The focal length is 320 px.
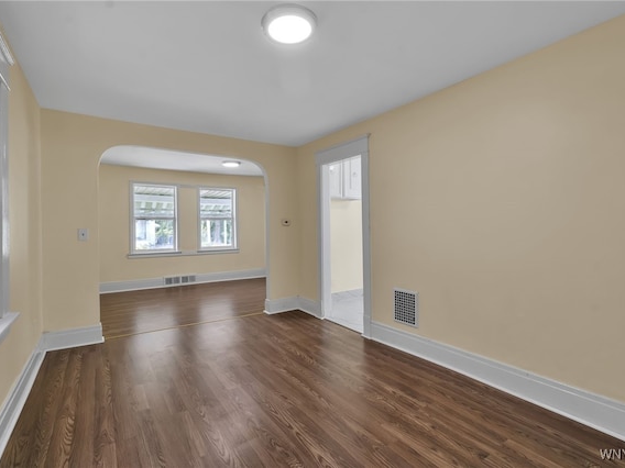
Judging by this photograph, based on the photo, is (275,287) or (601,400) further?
(275,287)

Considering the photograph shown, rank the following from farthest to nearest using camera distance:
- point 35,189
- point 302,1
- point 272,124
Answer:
point 272,124 → point 35,189 → point 302,1

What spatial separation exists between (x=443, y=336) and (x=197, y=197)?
19.6 feet

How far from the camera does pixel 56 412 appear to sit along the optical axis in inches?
85.7

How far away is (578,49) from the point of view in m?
2.05

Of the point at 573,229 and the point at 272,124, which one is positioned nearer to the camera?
the point at 573,229

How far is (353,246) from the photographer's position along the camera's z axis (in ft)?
19.8

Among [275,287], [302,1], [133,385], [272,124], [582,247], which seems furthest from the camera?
[275,287]

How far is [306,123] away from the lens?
376cm

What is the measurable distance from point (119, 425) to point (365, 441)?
5.01 feet

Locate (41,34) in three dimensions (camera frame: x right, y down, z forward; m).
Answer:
(-1.69, -1.25, 2.01)

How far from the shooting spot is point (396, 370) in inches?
109

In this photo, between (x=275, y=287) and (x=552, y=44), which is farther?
(x=275, y=287)

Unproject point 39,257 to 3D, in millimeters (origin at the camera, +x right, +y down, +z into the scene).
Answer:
(-2643, 228, 3112)

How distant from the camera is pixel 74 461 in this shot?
1706mm

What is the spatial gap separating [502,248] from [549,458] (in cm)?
133

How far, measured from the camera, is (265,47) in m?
2.16

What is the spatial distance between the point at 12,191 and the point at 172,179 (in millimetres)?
4882

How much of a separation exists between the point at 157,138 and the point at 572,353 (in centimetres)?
433

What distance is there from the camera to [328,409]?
218 cm

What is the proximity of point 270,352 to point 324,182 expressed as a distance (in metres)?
2.30

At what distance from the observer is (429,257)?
3.00 m

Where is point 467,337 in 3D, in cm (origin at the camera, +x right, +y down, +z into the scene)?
(130, 87, 269)
